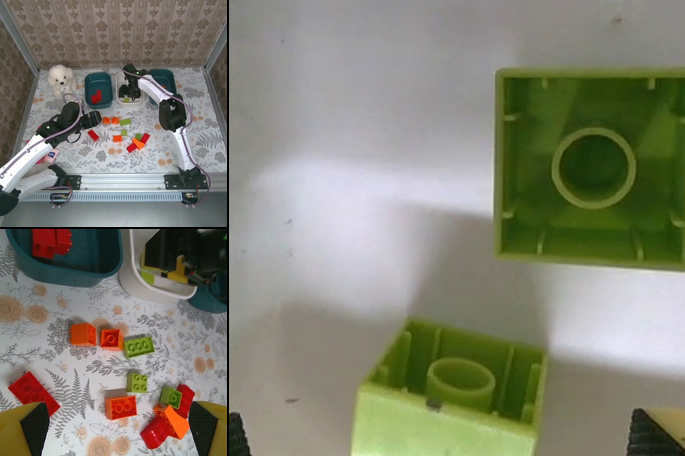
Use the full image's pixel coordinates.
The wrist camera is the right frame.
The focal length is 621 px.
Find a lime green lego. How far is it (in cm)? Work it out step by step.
Location: (451, 434)
Edge pixels: (357, 399), (537, 440)
Span in the image = √((537 − 357)² + (440 − 399)²) = 185 px
True span ≈ 3.1 cm
Depth = focal length × true span / span in the image = 621 × 3.1 / 185 = 10.4 cm
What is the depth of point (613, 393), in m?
0.129
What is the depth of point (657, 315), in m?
0.123
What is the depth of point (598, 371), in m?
0.129
